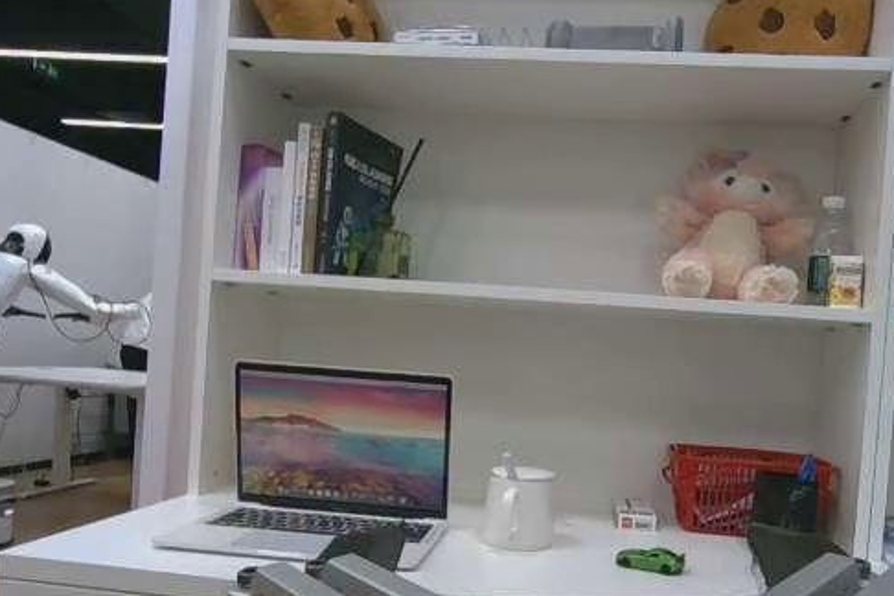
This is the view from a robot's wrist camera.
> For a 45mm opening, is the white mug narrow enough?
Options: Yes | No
No
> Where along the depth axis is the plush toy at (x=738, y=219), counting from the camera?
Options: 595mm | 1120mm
1120mm
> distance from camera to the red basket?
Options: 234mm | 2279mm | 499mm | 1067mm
1067mm
